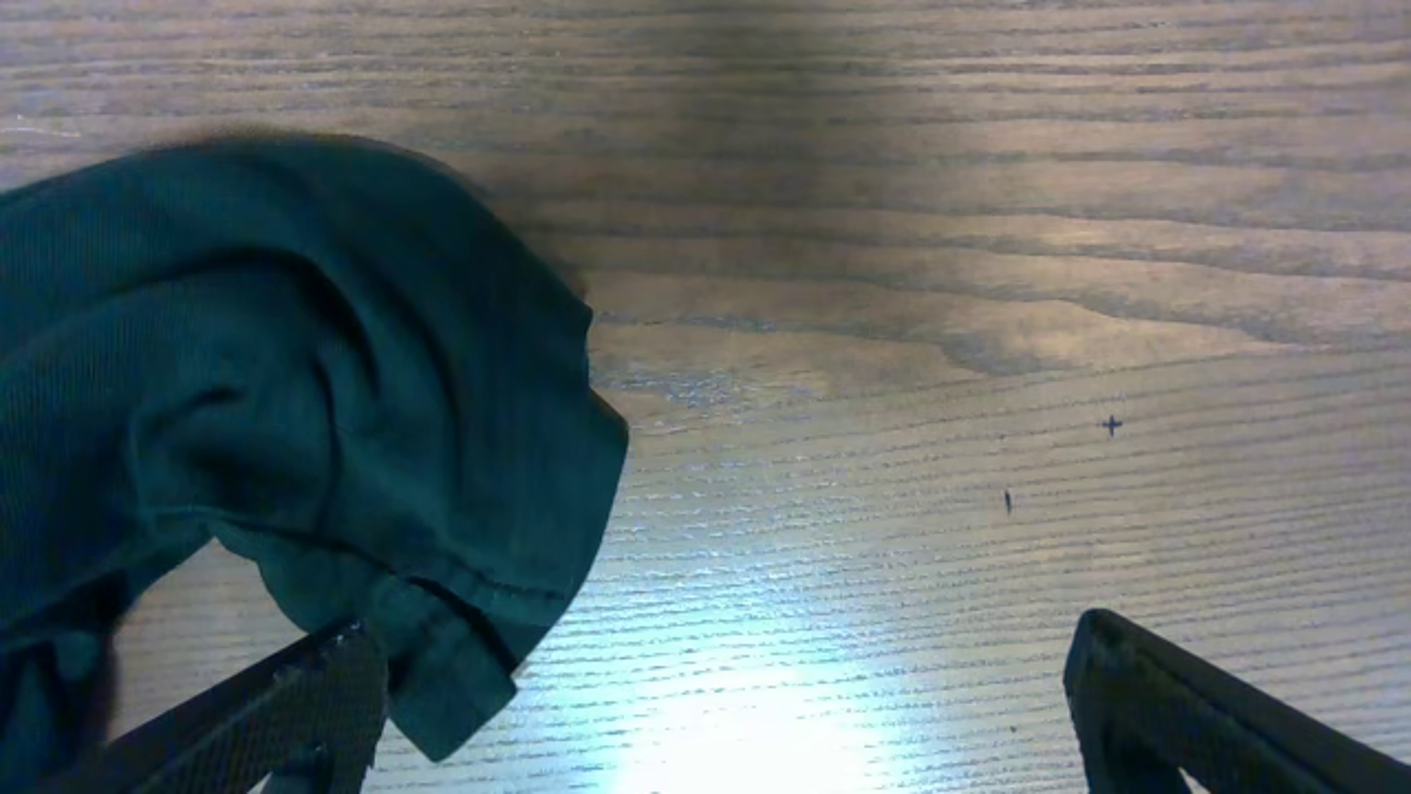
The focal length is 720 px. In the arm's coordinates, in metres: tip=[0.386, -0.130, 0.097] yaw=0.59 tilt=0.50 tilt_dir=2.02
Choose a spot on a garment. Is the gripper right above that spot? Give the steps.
Garment: at (296, 360)
Going straight down, the gripper lands at: (676, 533)
Gap right in the image ≈ -0.092 m
Gap up in the image ≈ 0.045 m
Image right, in the arm's axes = (cos(yaw), sin(yaw)) = (cos(0.59), sin(0.59)) = (0.831, 0.556)
Image up, in the arm's axes = (-sin(yaw), cos(yaw)) = (-0.556, 0.831)
Move = gap right * image right + gap up * image up = -0.092 * (0.831, 0.556) + 0.045 * (-0.556, 0.831) = (-0.101, -0.014) m
Goal = tip + move = (0.386, -0.130) + (-0.101, -0.014) = (0.285, -0.144) m
Length of the move = sqrt((-0.101)^2 + (-0.014)^2) = 0.102 m
Lined up (within 0.02 m)? 0.102 >= 0.02, so no
